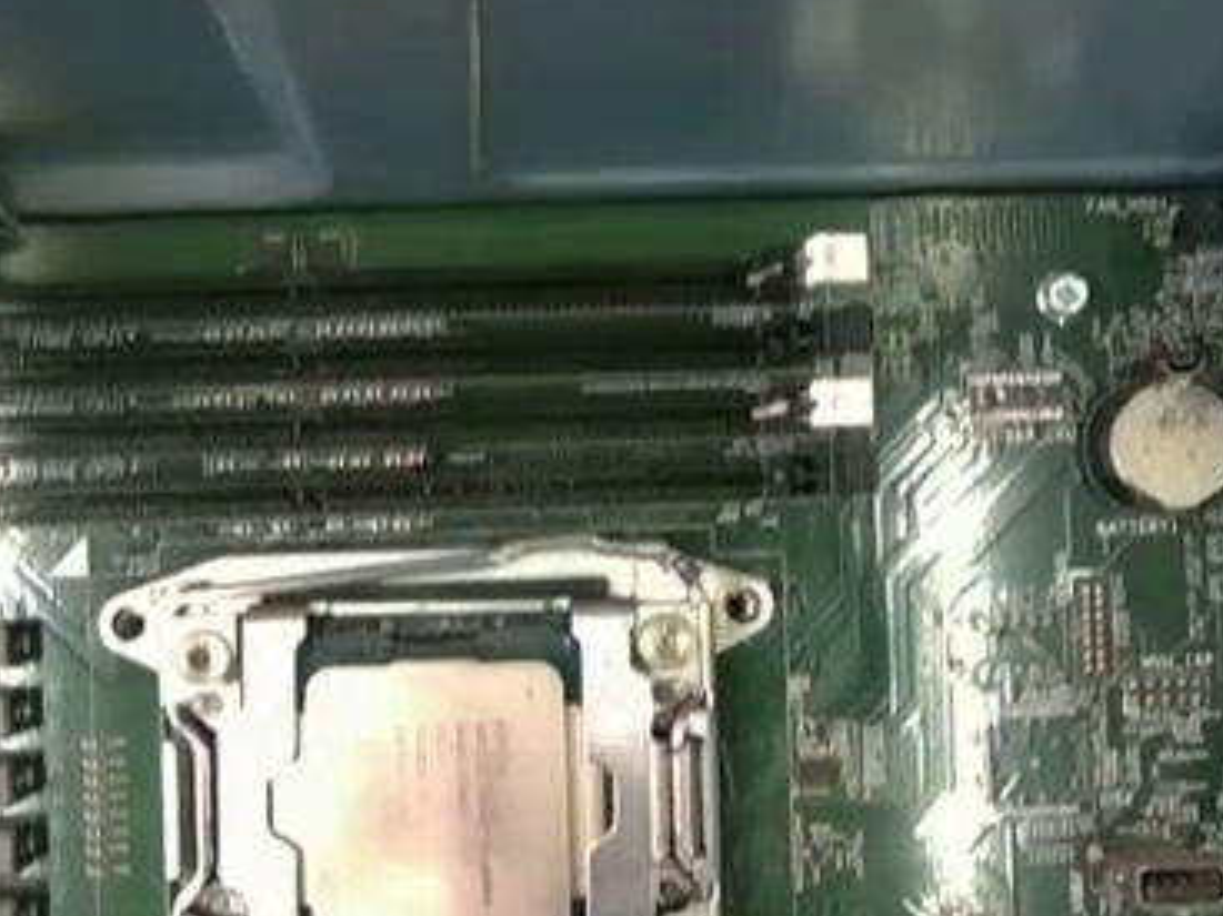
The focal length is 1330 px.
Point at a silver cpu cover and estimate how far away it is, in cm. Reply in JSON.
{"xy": [461, 801], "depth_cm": 19.5}
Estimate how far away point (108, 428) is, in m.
0.202
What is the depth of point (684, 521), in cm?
20.3
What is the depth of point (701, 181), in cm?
20.0
